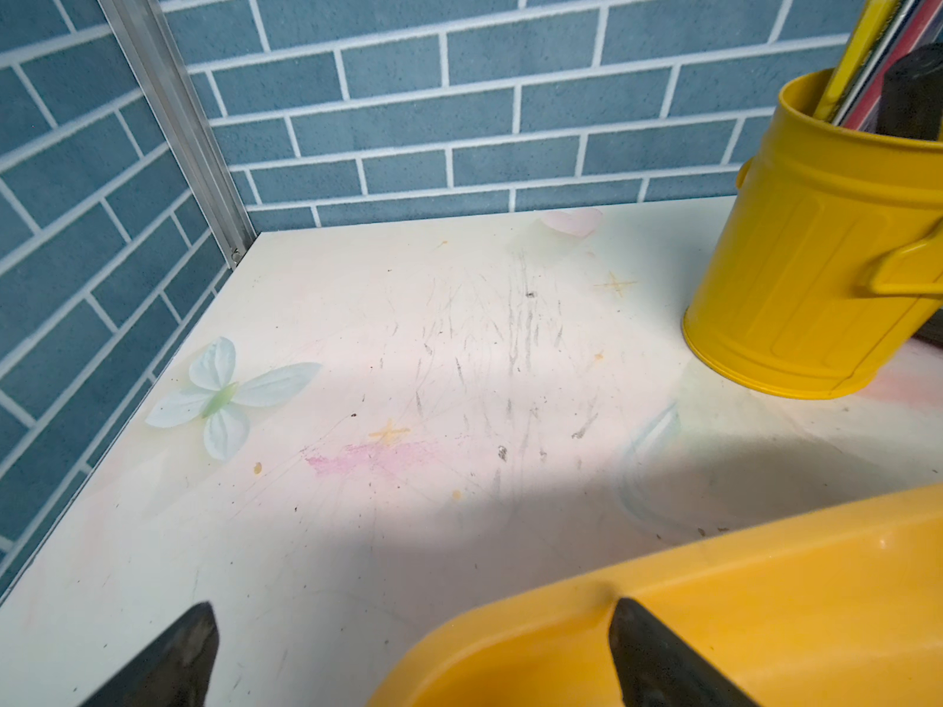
(1) How far away from the fingertips is the flower emblem in centimeters? Roughly is fine.
Solution: 22 centimeters
